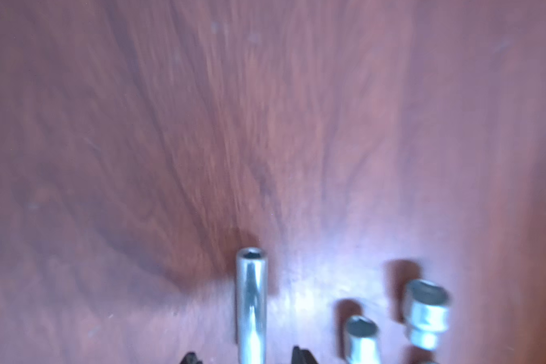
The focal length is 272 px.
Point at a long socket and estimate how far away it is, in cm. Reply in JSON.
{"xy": [250, 308], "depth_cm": 10.6}
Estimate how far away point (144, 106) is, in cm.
9.2
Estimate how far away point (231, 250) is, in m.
0.108
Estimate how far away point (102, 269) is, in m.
0.106
